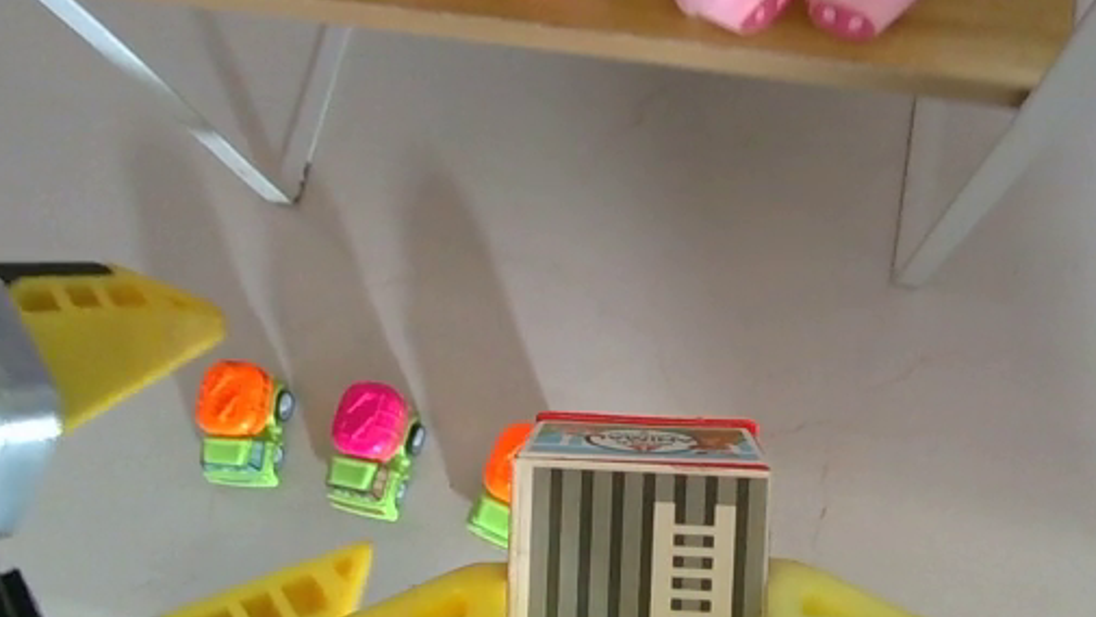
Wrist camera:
**the depth at the orange-topped car located at 246,409?
1. 34 cm
2. 17 cm**
1

**At what distance from the camera does the magenta-domed car located at 376,431 appear?
1. 33 cm
2. 9 cm
3. 17 cm**
1

**Tell me if the orange-topped car located at 246,409 is wider than 2 cm.
1. Yes
2. No**
1

**In the real world, how long is the magenta-domed car located at 376,431?
1. 3 cm
2. 5 cm
3. 10 cm
4. 2 cm**
2

